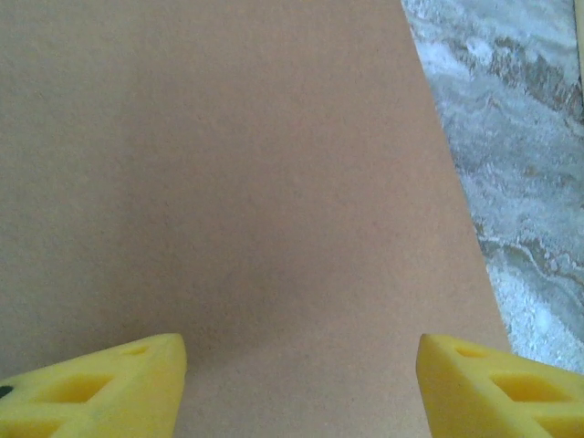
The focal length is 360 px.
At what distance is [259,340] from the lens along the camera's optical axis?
115 millimetres

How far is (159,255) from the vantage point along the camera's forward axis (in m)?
0.105

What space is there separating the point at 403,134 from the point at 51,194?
125 mm

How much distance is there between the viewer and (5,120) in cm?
9.3

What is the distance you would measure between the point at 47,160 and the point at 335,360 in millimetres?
108

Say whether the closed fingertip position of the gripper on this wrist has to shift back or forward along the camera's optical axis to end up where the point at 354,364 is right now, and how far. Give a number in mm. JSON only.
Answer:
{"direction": "forward", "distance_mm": 35}

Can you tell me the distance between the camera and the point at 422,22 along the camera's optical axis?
0.158 m

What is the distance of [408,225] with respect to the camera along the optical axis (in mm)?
143

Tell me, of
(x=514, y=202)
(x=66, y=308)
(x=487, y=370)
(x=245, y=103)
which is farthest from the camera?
(x=514, y=202)

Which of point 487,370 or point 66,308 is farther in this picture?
point 66,308

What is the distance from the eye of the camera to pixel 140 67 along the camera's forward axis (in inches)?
4.24

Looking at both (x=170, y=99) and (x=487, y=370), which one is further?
(x=170, y=99)

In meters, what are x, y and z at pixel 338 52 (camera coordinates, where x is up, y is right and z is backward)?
(0.064, 0.016, -0.137)

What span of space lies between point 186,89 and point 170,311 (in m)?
0.069

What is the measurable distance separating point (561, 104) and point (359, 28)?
0.132 metres

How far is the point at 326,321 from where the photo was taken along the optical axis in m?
0.125

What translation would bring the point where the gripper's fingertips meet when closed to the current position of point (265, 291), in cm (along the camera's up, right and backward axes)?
(1.1, -1.2, -2.4)

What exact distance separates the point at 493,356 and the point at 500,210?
11.2 centimetres

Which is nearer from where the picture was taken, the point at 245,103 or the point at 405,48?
the point at 245,103

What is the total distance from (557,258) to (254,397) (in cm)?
16.6

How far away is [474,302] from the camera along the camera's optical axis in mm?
153

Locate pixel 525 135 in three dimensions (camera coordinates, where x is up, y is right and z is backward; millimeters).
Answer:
(43, 116, -180)

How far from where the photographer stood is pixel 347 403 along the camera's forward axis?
126 millimetres

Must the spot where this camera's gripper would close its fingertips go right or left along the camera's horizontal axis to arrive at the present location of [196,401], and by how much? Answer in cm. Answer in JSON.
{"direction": "left", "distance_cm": 3.1}

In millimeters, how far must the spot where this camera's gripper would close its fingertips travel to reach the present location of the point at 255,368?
28

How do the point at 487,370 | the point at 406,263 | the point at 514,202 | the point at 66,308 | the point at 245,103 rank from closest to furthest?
the point at 487,370 < the point at 66,308 < the point at 245,103 < the point at 406,263 < the point at 514,202

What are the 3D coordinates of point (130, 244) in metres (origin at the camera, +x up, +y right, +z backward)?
(-0.007, -0.048, -0.103)
